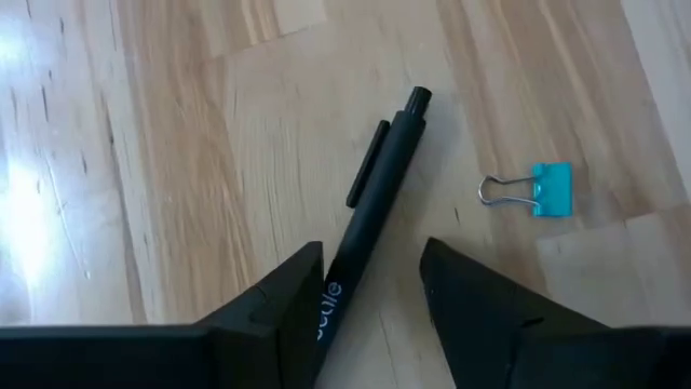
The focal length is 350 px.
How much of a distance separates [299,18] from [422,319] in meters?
0.08

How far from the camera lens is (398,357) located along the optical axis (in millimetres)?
88

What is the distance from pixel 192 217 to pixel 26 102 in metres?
0.06

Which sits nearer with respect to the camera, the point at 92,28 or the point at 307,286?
the point at 307,286

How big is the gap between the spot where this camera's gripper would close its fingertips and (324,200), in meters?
0.03

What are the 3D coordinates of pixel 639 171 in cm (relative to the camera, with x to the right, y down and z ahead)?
(6.9, -0.6, 8.1)

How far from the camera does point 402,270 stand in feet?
0.29

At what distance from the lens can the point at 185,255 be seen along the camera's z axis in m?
0.10

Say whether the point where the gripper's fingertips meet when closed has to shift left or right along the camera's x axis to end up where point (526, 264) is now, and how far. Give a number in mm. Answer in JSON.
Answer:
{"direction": "right", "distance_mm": 33}

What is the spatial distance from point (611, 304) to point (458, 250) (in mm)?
37

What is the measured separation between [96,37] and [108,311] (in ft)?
0.26

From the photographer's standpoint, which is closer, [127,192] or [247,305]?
[247,305]

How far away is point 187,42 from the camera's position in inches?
3.79

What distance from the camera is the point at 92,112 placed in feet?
0.33

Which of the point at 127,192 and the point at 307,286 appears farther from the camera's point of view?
the point at 127,192

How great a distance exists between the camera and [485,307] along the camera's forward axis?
0.07 metres

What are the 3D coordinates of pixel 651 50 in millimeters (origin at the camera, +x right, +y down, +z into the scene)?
(72, -35, 82)

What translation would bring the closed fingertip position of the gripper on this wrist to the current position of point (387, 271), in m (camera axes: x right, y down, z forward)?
(0.000, 0.000, -0.021)

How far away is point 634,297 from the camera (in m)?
0.08

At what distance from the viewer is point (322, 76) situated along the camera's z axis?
0.300 ft

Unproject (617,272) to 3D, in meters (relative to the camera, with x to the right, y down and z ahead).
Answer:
(0.064, 0.018, 0.082)

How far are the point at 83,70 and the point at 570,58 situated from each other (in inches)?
5.18

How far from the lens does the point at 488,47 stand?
8.6 centimetres

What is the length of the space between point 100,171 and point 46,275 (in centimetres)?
3.4

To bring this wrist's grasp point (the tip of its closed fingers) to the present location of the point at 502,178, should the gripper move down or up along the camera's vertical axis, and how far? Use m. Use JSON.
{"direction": "up", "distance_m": 0.024}
